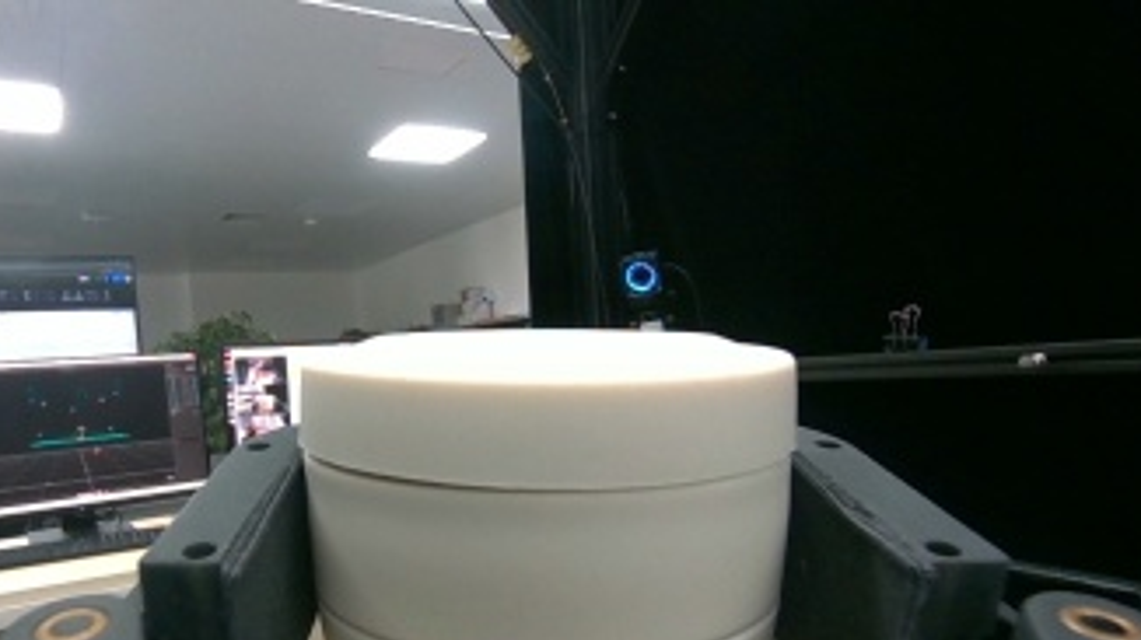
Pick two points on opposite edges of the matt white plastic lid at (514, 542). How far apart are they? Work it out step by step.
Real size ~ 5.3 cm
Edge pixels: (313, 542), (782, 542)
Size in pixels = 782 - 313 = 469 px
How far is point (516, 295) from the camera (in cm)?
413.4
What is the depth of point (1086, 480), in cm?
78.8
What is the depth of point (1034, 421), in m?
0.824
